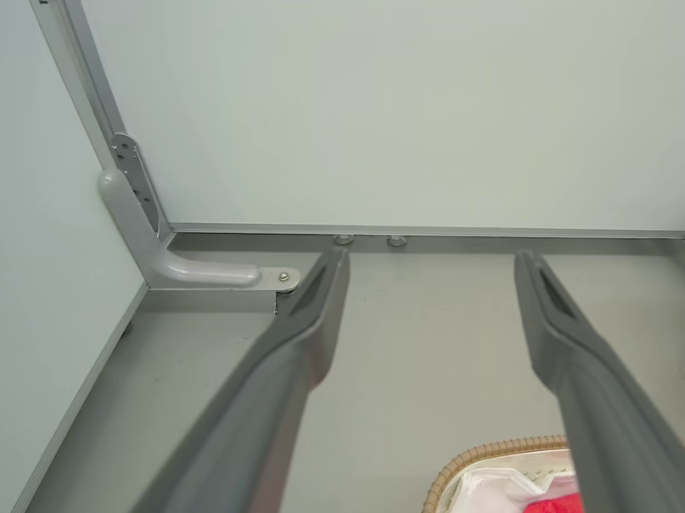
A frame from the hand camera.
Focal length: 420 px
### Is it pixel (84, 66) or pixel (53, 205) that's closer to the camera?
pixel (53, 205)

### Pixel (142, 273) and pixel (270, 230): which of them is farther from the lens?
pixel (270, 230)

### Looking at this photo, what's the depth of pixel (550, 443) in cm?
35.5 cm

